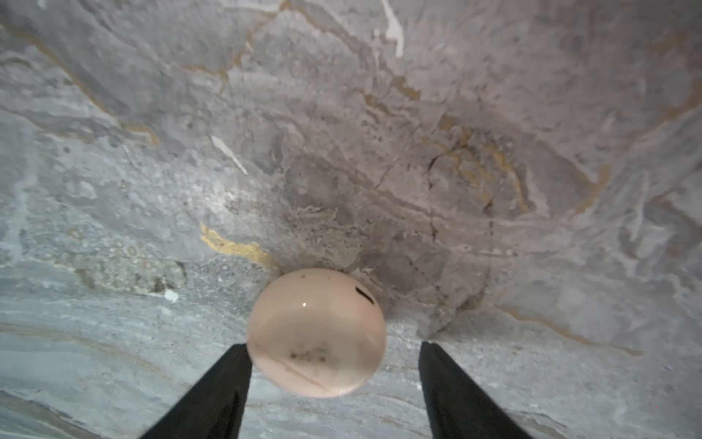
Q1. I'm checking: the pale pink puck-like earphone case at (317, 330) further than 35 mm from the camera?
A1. Yes.

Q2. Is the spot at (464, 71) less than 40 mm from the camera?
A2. No.

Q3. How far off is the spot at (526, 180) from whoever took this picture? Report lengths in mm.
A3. 73 mm.

